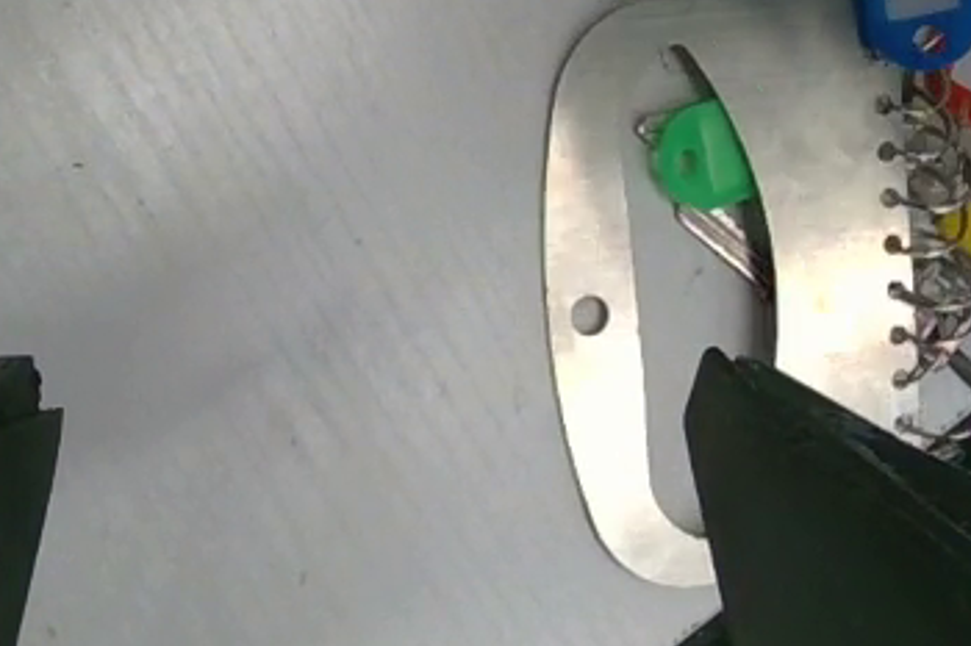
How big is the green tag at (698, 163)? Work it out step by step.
True span: about 2.2 cm
Endpoints: (678, 111), (717, 209)
Apparent span = sqrt((717 - 678)^2 + (209 - 111)^2) = 105 px
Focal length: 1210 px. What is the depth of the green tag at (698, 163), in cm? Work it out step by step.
Distance = focal length * true span / apparent span = 1210 * 2.2 / 105 = 25.4 cm
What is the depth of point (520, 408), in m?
0.240
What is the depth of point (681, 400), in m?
0.253
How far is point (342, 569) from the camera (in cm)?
22.9
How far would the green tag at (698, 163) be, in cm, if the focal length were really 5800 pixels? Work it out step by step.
Distance = focal length * true span / apparent span = 5800 * 2.2 / 105 = 121.5 cm
